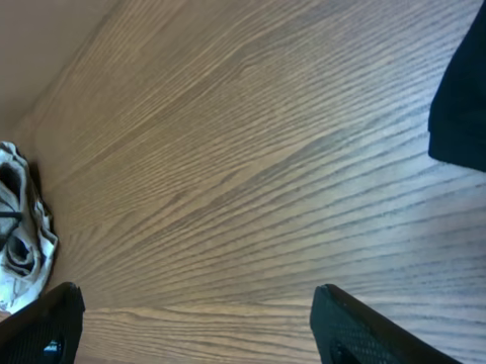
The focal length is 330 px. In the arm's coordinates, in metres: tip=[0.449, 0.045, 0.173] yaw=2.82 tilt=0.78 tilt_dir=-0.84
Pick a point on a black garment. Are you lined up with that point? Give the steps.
Black garment: pixel (477, 106)
Going straight down, the gripper lands at: (364, 216)
Error right in the image ≈ 0.057 m
Error up in the image ≈ 0.069 m
Image right, in the arm's axes = (cos(yaw), sin(yaw)) = (cos(2.82), sin(2.82)) = (-0.949, 0.316)
Image up, in the arm's axes = (-sin(yaw), cos(yaw)) = (-0.316, -0.949)
Move = error right · image right + error up · image up = 0.057 · (-0.949, 0.316) + 0.069 · (-0.316, -0.949) = (-0.076, -0.047) m
New position = tip + move = (0.449, 0.045) + (-0.076, -0.047) = (0.373, -0.002) m
Distance to move = √((-0.076)² + (-0.047)²) = 0.089 m
Lined up (within 0.02 m)? 0.089 ≥ 0.02, so no
